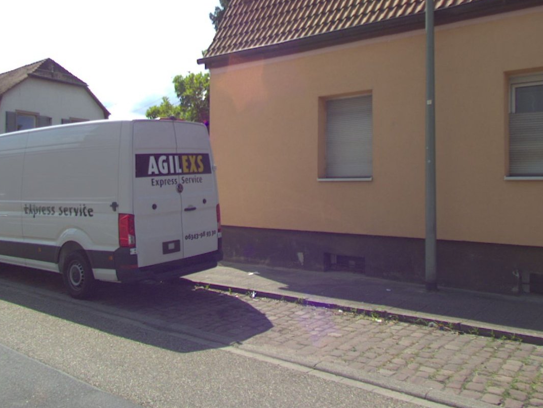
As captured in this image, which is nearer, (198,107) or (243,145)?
(243,145)

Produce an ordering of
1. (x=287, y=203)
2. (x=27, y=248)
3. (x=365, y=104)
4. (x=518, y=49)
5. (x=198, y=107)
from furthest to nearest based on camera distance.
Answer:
(x=198, y=107), (x=287, y=203), (x=365, y=104), (x=27, y=248), (x=518, y=49)

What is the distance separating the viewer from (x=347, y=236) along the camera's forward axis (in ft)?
28.9

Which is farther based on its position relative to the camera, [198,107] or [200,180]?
[198,107]

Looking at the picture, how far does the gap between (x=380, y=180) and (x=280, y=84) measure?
264 cm

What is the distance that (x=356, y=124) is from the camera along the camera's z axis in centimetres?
891

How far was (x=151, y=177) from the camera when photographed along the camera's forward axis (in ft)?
21.9

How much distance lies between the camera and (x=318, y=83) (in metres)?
8.99

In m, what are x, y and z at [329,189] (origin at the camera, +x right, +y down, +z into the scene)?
(0.99, -0.26, 8.92)

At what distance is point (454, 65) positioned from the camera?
7.67 meters

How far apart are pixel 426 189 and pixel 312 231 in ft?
6.90

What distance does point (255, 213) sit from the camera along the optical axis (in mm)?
9809

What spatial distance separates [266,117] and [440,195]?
3.56m

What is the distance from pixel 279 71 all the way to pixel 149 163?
380 cm

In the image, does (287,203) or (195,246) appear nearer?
(195,246)

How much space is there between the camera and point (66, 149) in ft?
23.5

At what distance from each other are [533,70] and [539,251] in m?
2.38

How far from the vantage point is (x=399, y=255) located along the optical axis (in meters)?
8.26

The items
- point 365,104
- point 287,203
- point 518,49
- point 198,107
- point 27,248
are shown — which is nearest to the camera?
point 518,49

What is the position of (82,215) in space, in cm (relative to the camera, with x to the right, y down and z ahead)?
(-262, 16, 683)

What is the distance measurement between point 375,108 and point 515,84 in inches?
82.5

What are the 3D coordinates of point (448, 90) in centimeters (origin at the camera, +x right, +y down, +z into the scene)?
(260, -164, 772)

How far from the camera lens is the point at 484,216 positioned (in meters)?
7.50
